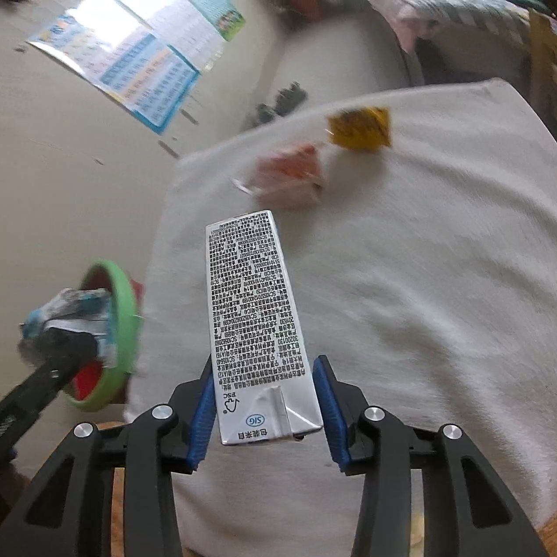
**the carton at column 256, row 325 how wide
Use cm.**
That'd be about 3.6 centimetres.

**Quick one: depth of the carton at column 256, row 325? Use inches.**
Roughly 4.2 inches from the viewpoint.

